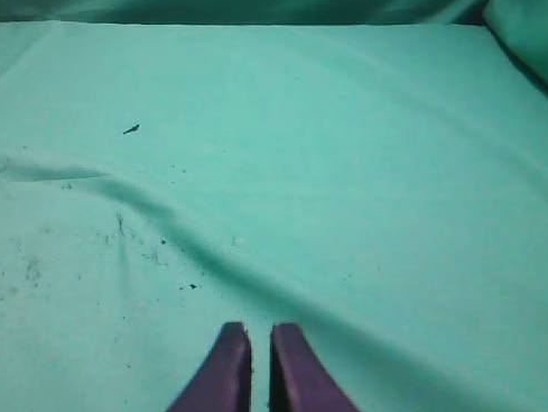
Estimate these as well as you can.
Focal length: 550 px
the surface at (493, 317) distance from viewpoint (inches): 12
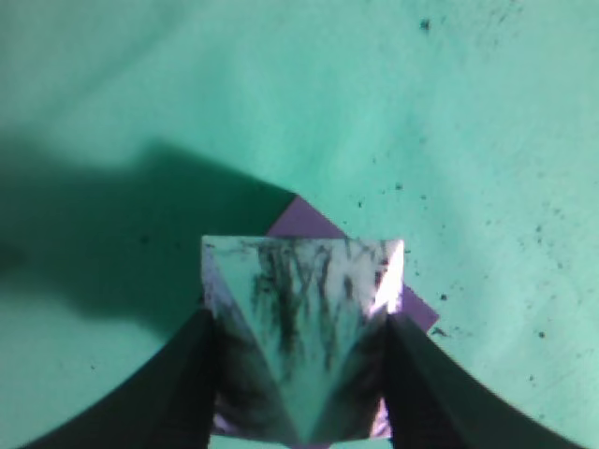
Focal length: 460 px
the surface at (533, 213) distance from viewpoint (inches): 8
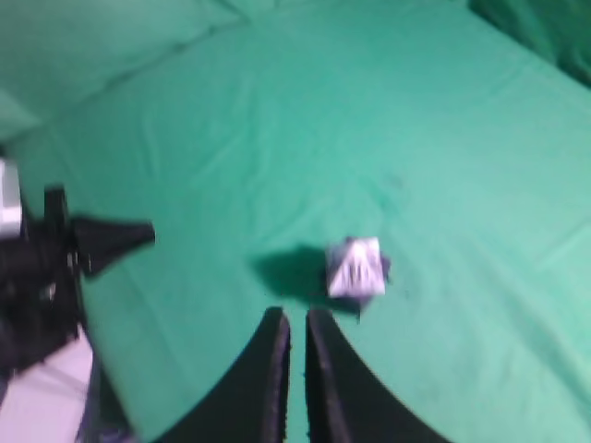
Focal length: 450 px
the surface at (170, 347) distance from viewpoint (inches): 21
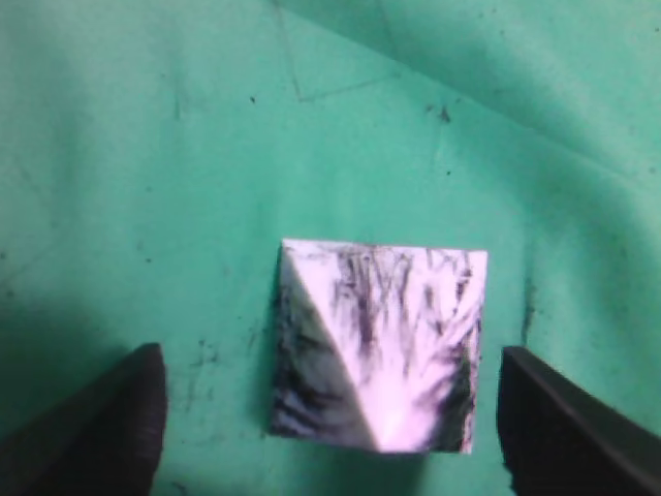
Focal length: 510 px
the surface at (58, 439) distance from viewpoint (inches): 3
